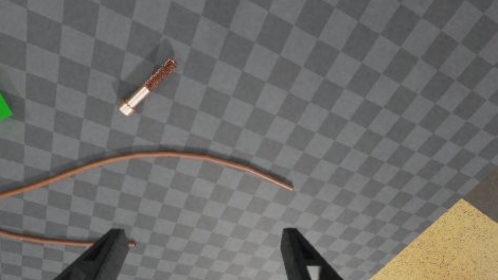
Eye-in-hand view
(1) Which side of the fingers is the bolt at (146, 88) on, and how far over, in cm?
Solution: left 4.9 centimeters
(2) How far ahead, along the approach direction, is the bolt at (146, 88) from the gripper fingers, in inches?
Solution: 4.3 inches
